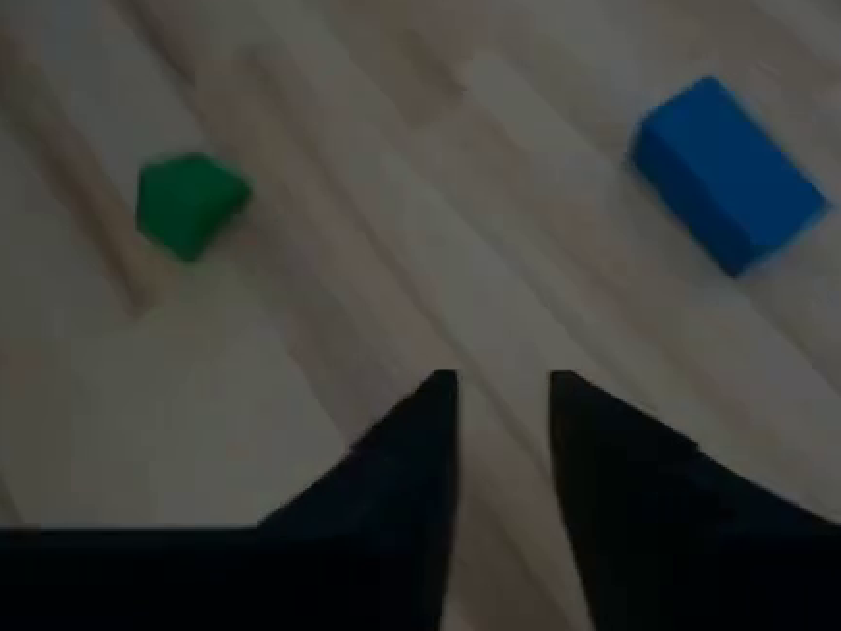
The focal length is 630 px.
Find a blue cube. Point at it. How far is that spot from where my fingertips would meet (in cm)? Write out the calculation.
Where the fingertips would meet: pixel (507, 393), depth ≈ 10.9 cm
Blue cube: pixel (735, 190), depth ≈ 20.4 cm
Ahead = object depth - fingertip depth = 20.4 - 10.9 = 9.5 cm
Right of the fingertips ≈ 8.4 cm
Down from the fingertips ≈ -5.0 cm
Distance = sqrt(ahead^2 + right^2 + down^2) = sqrt(9.5^2 + 8.4^2 + (-5.0)^2) = 13.6 cm
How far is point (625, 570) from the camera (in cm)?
7.2
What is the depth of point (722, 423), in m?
0.211
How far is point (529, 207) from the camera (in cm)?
23.8
